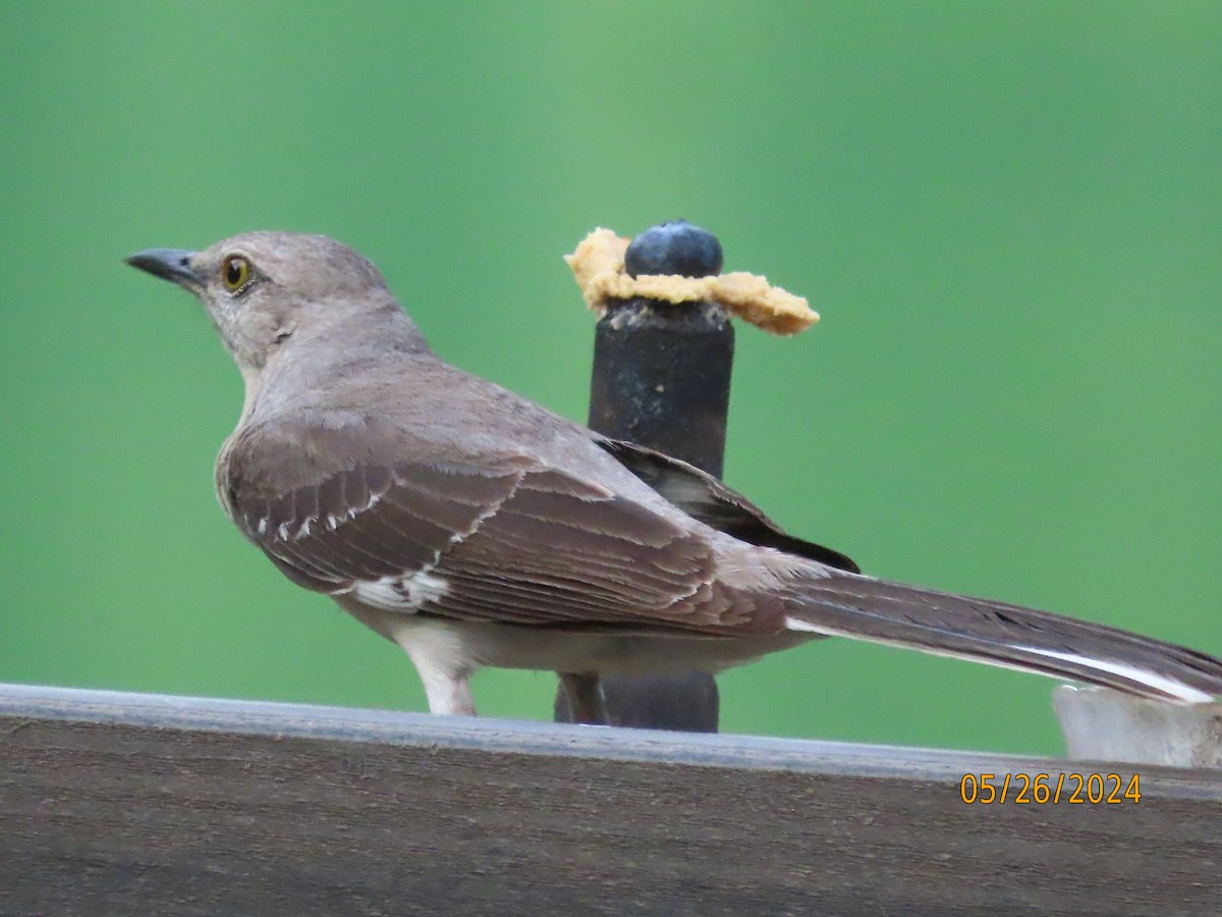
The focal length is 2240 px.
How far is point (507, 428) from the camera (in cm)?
36.4
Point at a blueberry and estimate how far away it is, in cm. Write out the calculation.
Location: (673, 251)
Edge pixels: (624, 253), (720, 250)
Apparent size = √((720 − 624)² + (253 − 250)²) = 96 px
True size ≈ 1.6 cm
Depth = focal length × true size / apparent size = 2240 × 1.6 / 96 = 37.3 cm
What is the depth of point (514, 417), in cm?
36.9
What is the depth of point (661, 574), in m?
0.327
